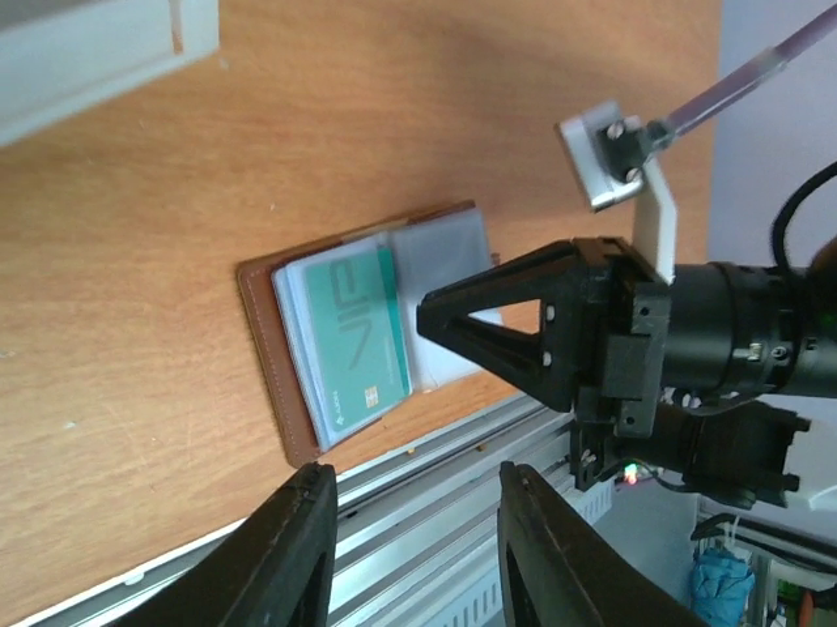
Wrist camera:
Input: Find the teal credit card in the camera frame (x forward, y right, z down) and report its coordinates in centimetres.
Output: (25.7, -3.0, -0.8)
